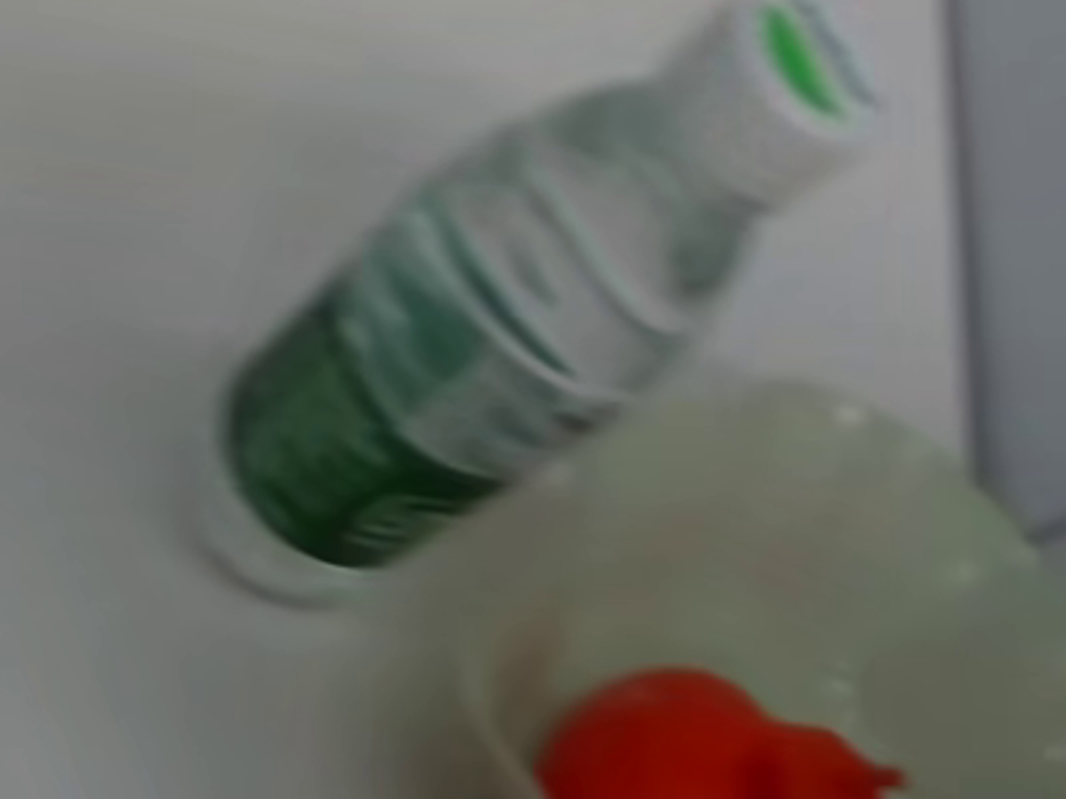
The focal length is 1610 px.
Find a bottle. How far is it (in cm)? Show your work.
Position in the image: (542, 280)
Opposite edges: (443, 172), (616, 412)
Apparent span = √((616 - 443)² + (412 - 172)²) = 296 px
Physical span ≈ 5.4 cm
Depth = focal length · physical span / apparent span = 1610 · 5.4 / 296 = 29.4 cm
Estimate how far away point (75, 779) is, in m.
0.340
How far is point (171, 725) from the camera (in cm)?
35.6
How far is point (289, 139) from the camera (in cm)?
43.0
